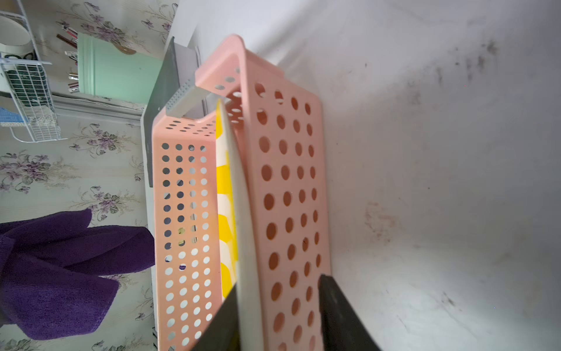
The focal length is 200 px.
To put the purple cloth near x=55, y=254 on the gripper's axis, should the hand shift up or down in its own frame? down
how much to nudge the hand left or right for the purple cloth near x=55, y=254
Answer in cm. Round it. 29 centimetres left
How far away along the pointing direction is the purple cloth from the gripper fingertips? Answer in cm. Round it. about 12 centimetres
